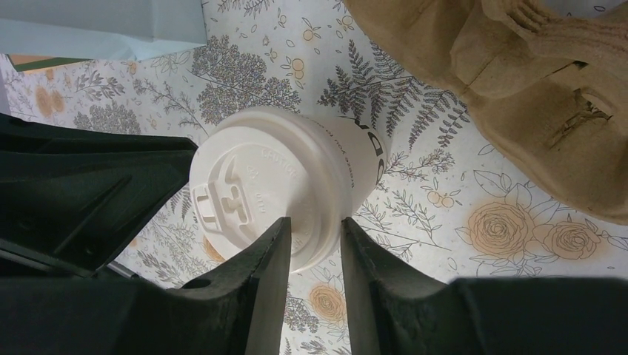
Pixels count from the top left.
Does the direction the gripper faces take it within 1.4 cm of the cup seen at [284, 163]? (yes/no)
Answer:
No.
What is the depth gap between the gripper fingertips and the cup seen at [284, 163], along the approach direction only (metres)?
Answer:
It's 0.016 m.
